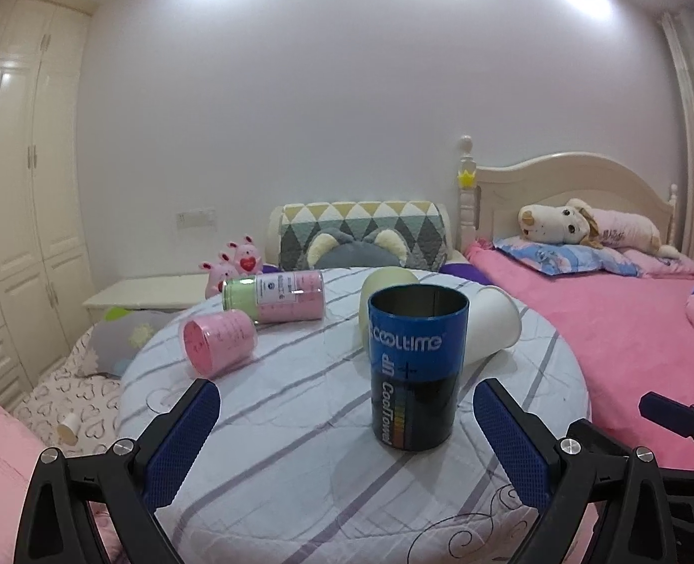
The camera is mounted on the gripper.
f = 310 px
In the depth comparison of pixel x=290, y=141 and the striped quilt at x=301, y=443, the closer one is the striped quilt at x=301, y=443.
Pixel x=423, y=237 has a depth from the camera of 117 cm.
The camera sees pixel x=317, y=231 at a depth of 119 cm.
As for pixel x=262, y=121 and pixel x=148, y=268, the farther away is pixel x=148, y=268.
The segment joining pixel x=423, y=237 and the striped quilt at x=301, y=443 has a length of 106 cm.
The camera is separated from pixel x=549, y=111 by 111 cm.
